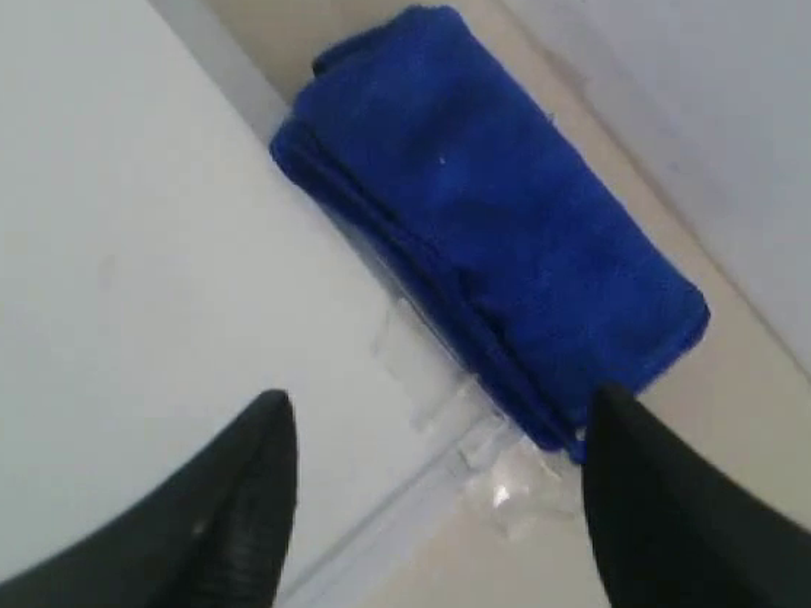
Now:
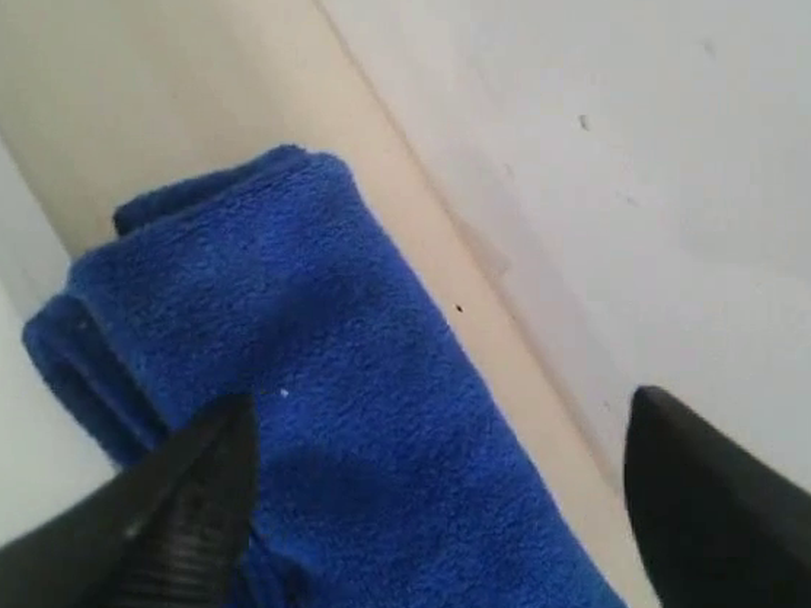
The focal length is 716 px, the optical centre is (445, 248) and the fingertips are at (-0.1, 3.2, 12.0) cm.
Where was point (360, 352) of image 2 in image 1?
[487, 134]
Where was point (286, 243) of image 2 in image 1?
[426, 69]
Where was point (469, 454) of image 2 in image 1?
[570, 191]
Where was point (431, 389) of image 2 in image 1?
[538, 154]
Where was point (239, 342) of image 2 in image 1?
[407, 134]
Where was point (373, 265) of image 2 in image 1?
[487, 79]
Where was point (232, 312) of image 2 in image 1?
[399, 115]
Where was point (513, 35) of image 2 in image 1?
out of view
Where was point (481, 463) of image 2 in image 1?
[578, 195]
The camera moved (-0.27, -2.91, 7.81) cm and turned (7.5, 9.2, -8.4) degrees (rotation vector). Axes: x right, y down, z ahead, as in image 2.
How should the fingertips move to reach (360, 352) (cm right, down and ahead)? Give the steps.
In image 1: (487, 134)
Lens distortion: small
With the camera's turn undone = (487, 134) rotated by (-7.5, -9.2, 8.4) degrees = (381, 227)
Disparity in y = 227 - 352 = -125 px
Pixels from centre = 227 - 248 = -21 px
Depth = (focal length * move down - pixels from centre * move ahead) / disparity = (716 * (-2.91) - (-21) * 7.81) / (-125) = (-2083.56 - (-164.01)) / (-125) = -1919.55 / (-125) = 15.4 cm
Right of the camera = (x - centre x) * depth / focal length = (360 - 445) * 15.4 / 716 = -1.8 cm
Down from the camera = (y - centre y) * depth / focal length = (352 - 248) * 15.4 / 716 = 2.2 cm
From the fingertips = (right, down, depth) - fingertips = (-1.8, 2.2, 15.4) - (-0.1, 3.2, 12.0) = (-1.7, -1.0, 3.4) cm
Is that point where the fingertips would close? no
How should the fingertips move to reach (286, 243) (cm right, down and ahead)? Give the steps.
In image 1: (426, 69)
Lens distortion: small
With the camera's turn undone = (426, 69) rotated by (-7.5, -9.2, 8.4) degrees = (331, 155)
Disparity in y = 155 - 243 = -88 px
Pixels from centre = 155 - 248 = -93 px
Depth = (focal length * move down - pixels from centre * move ahead) / disparity = (716 * (-2.91) - (-93) * 7.81) / (-88) = (-2083.56 - (-726.33)) / (-88) = -1357.23 / (-88) = 15.4 cm
Right of the camera = (x - centre x) * depth / focal length = (286 - 445) * 15.4 / 716 = -3.4 cm
Down from the camera = (y - centre y) * depth / focal length = (243 - 248) * 15.4 / 716 = -0.1 cm
From the fingertips = (right, down, depth) - fingertips = (-3.4, -0.1, 15.4) - (-0.1, 3.2, 12.0) = (-3.3, -3.3, 3.4) cm
Is that point where the fingertips would close? no
